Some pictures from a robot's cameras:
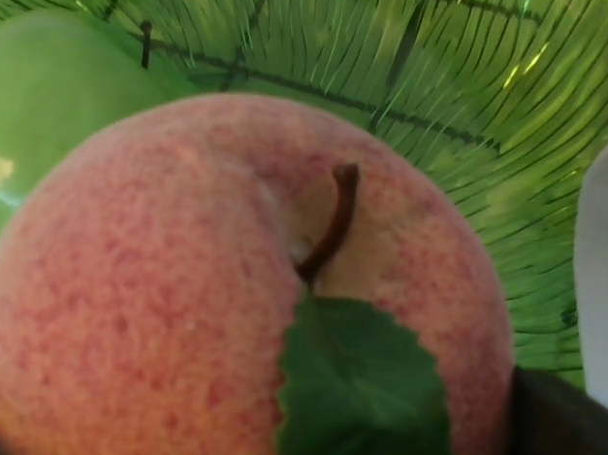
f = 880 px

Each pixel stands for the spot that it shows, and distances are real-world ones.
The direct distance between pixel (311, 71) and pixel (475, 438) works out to 19.7 centimetres.
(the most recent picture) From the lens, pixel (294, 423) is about 8.9 centimetres away.
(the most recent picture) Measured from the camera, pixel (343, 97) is 28.2 centimetres away.
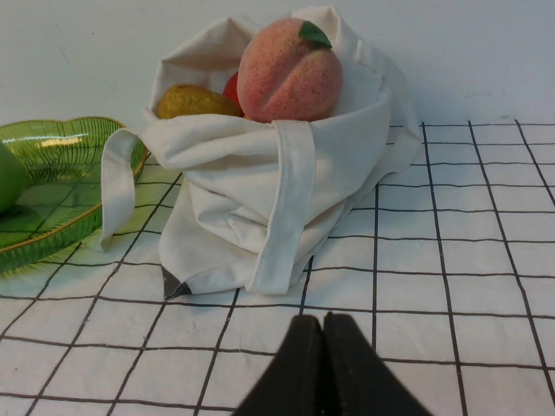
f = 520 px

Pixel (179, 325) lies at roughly 35.2 centimetres from the camera.
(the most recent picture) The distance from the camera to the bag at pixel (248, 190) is 39.4 centimetres.
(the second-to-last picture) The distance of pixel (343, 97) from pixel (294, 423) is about 20.3 centimetres.
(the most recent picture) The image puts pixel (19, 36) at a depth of 60.3 centimetres.
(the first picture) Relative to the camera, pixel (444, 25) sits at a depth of 28.0 centimetres.
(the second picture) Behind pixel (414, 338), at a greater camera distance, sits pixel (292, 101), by 9.9 centimetres.
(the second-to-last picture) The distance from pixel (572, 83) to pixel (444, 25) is 4.3 centimetres.
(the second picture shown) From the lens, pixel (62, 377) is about 32.0 centimetres away.
